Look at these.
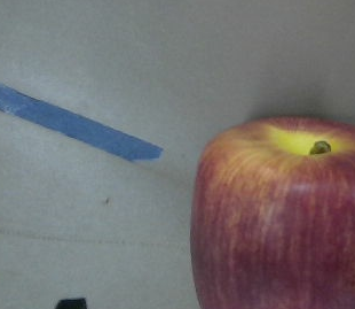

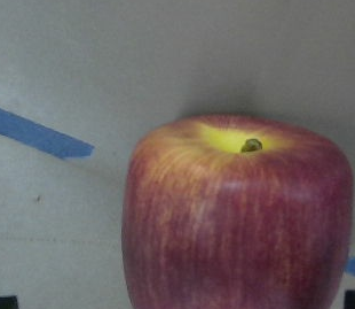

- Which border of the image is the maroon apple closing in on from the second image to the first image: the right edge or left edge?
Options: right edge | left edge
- right edge
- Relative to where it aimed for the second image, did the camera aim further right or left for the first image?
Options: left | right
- left
